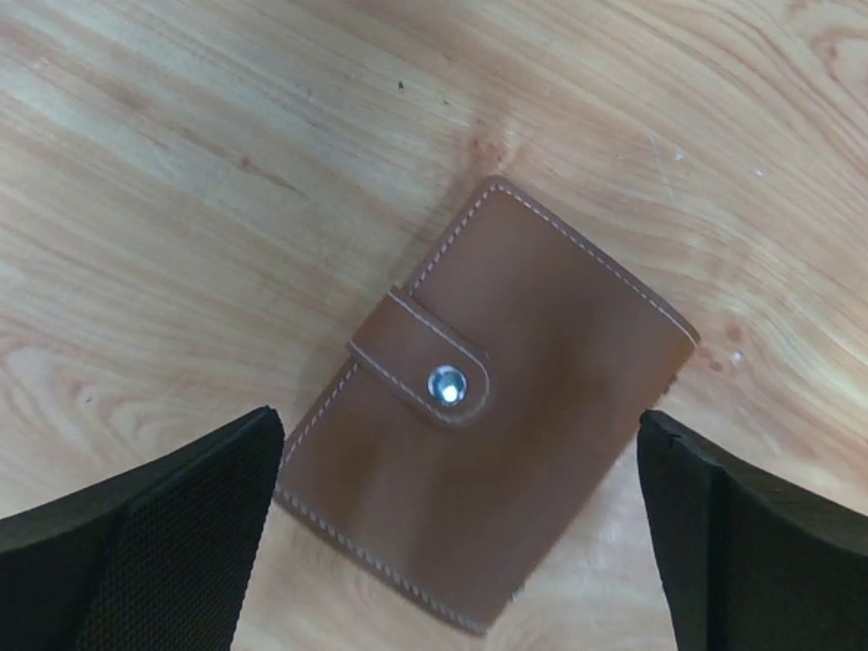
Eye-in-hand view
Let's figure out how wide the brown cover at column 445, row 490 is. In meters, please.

0.102 meters

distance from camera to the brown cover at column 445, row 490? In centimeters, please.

16.6 centimeters

